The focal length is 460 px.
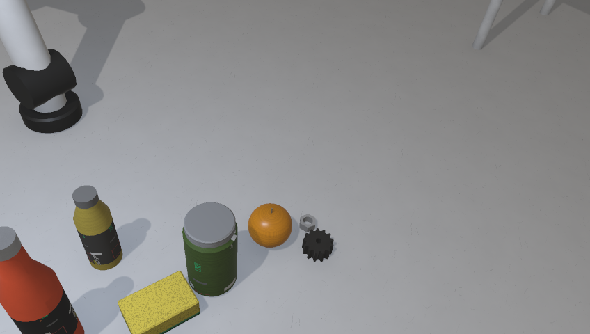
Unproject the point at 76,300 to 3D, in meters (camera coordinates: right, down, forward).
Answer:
(-0.311, 0.190, 0.660)

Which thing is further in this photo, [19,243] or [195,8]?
[195,8]

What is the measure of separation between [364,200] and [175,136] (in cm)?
38.9

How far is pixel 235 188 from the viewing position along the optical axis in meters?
0.836

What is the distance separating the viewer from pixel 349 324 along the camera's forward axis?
2.216 feet

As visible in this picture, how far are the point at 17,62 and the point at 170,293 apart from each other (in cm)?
49.7

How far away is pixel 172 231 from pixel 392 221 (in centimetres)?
37.6

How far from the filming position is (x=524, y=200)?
88.5 cm

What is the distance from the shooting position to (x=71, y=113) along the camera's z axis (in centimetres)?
88.7

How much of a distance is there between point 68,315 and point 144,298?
98 millimetres

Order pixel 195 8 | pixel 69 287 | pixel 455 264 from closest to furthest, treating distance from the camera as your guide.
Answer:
pixel 69 287, pixel 455 264, pixel 195 8

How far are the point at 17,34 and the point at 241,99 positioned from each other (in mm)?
430

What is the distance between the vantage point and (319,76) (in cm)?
110.5

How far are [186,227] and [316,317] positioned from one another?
0.237 meters

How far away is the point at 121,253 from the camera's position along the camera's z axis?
0.710 meters

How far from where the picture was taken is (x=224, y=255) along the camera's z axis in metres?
0.614

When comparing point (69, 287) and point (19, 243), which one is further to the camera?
point (69, 287)

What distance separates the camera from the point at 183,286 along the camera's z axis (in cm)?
65.4

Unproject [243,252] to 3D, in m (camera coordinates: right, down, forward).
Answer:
(-0.083, 0.137, 0.743)

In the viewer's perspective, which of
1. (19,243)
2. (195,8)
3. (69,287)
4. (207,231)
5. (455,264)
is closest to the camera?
(19,243)

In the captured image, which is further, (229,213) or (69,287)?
(69,287)

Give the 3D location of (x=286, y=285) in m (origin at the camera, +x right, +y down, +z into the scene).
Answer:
(-0.013, 0.181, 0.710)

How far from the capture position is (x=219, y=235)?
23.41 inches
